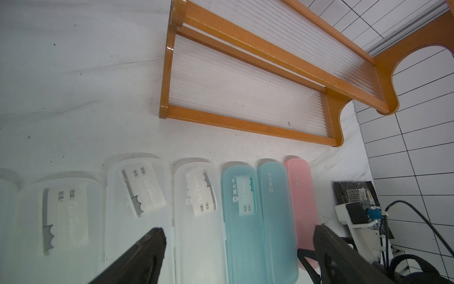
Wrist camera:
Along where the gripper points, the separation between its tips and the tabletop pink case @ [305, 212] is 7.9 in.
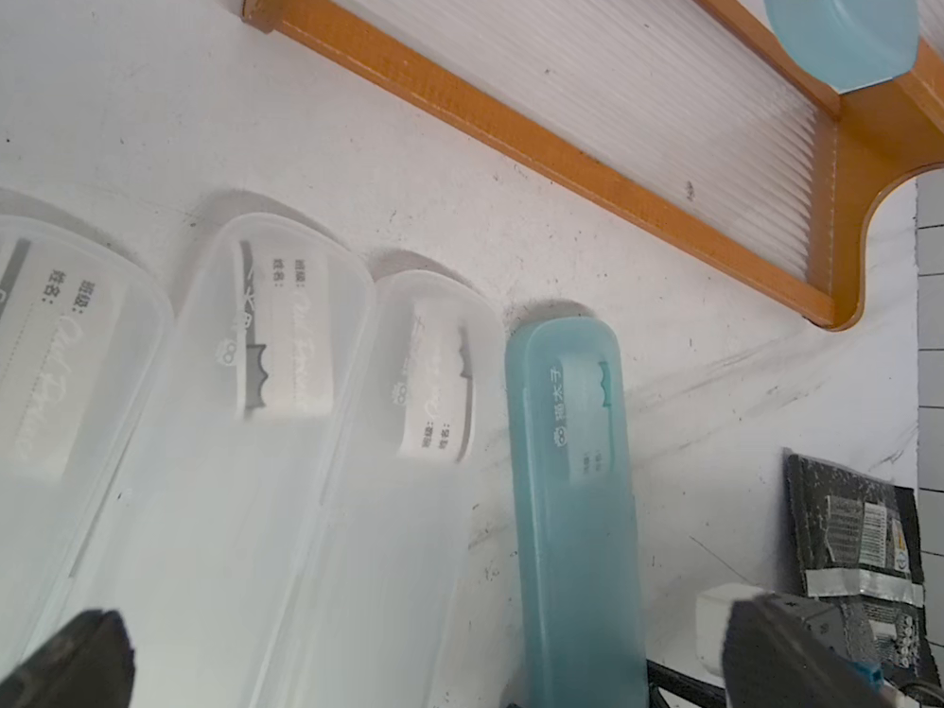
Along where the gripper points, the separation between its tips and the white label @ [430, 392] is 7.2 in.
